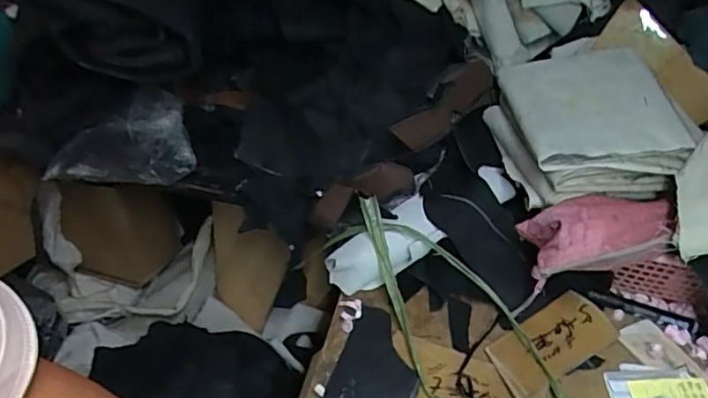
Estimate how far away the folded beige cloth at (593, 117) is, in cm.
67.5
